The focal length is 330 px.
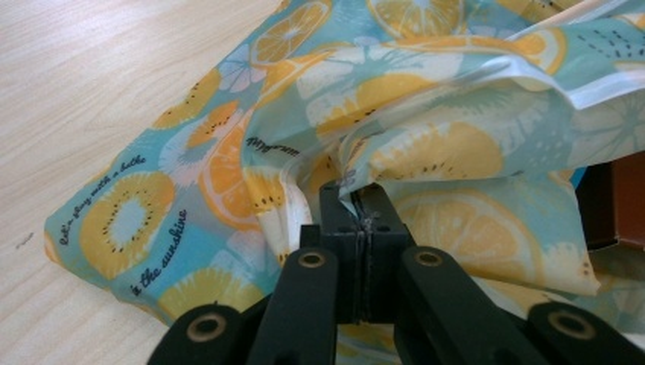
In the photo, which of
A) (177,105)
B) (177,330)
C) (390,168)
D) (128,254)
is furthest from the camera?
(177,105)

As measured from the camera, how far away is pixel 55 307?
0.149 meters

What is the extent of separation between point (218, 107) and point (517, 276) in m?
0.144

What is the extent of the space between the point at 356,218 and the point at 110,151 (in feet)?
0.506

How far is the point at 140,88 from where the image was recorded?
0.191 m

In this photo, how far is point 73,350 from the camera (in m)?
0.144

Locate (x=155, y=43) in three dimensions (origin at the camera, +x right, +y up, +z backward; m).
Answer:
(-0.103, 0.086, -0.203)

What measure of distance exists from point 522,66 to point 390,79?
0.106ft

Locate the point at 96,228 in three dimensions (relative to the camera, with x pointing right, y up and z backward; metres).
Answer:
(-0.095, -0.019, -0.138)

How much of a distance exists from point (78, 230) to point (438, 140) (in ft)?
0.492

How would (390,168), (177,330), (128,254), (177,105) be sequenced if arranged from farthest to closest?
(177,105) > (128,254) > (390,168) > (177,330)

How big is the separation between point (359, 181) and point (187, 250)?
6.9 cm

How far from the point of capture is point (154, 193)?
0.138 metres

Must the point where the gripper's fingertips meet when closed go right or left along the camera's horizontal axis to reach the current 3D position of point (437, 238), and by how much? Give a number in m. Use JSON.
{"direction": "right", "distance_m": 0.027}

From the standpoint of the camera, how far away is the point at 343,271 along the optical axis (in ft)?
0.262

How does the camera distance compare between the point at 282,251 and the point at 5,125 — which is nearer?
the point at 282,251

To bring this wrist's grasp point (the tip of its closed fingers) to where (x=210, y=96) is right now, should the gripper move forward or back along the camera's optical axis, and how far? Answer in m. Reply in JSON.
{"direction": "forward", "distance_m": 0.050}

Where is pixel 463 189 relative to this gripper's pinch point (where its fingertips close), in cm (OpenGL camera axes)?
(4.0, 0.5, -0.3)

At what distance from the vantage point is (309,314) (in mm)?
56

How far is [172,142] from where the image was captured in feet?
0.506

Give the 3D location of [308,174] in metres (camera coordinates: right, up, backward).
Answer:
(-0.004, 0.003, -0.101)

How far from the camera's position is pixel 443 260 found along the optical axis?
0.071m

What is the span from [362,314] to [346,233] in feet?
0.073

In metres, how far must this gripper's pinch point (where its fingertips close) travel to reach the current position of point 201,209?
0.055

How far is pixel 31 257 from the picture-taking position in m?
0.156

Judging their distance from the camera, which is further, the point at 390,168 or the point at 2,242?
the point at 2,242

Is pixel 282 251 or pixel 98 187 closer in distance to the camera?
pixel 282 251
